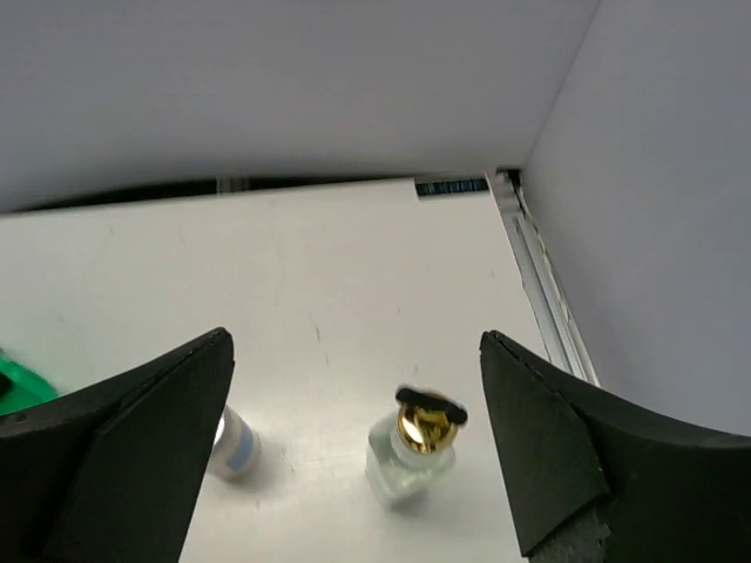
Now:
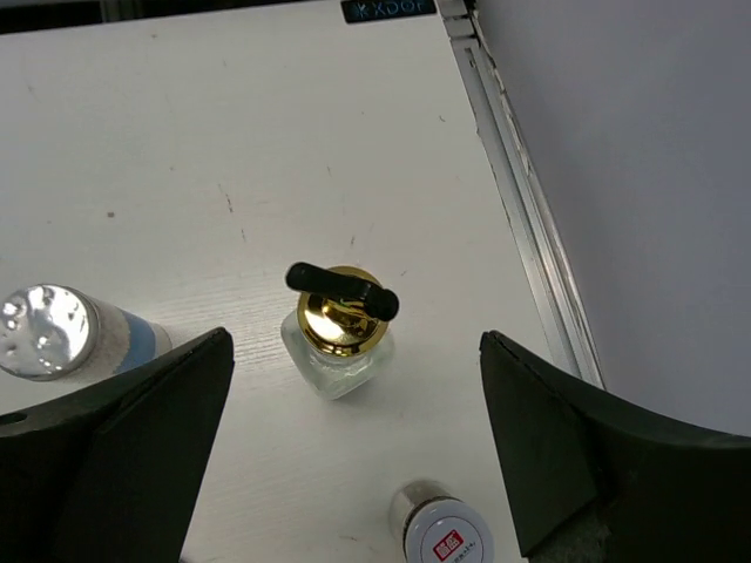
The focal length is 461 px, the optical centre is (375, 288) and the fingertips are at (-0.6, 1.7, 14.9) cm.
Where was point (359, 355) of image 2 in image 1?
[435, 454]
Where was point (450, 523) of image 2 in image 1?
out of view
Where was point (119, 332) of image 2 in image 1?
[235, 432]
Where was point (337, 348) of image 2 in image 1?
[420, 447]
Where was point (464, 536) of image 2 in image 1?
out of view
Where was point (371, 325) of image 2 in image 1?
[444, 430]
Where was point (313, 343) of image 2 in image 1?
[406, 441]
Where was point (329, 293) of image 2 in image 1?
[422, 404]
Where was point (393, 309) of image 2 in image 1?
[463, 417]
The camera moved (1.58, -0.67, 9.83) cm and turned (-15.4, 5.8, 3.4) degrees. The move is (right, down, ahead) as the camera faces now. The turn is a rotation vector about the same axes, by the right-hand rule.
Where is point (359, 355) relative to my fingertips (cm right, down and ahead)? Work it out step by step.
In image 1: (435, 454)
Lens distortion: small
Without the rotation = (435, 454) rotated by (15.4, -5.8, -3.4) degrees = (391, 320)
Shift in y = 320 - 355 = -35 px
Pixels from centre = 320 - 288 = 32 px
Depth = (focal length · move down - pixels from centre · move ahead) / shift = (461 · (-0.67) - 32 · 9.83) / (-35) = (-308.87 - 314.56) / (-35) = -623.43 / (-35) = 17.8 cm
Right of the camera = (x - centre x) · depth / focal length = (359 - 375) · 17.8 / 461 = -0.6 cm
Down from the camera = (y - centre y) · depth / focal length = (355 - 288) · 17.8 / 461 = 2.6 cm
From the fingertips = (right, down, depth) - fingertips = (-0.6, 2.6, 17.8) - (-0.6, 1.7, 14.9) = (0.0, 0.9, 2.9) cm
Is that point where the fingertips would close? no
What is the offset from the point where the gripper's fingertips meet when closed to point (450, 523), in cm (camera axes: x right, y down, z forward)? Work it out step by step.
In image 1: out of view, so can't triangulate
Depth ≈ 31.7 cm
Right of the camera ≈ 5.1 cm
Down from the camera ≈ 16.3 cm
From the fingertips = (right, down, depth) - fingertips = (5.1, 16.3, 31.7) - (-0.6, 1.7, 14.9) = (5.7, 14.6, 16.8) cm
Is that point where the fingertips would close? no
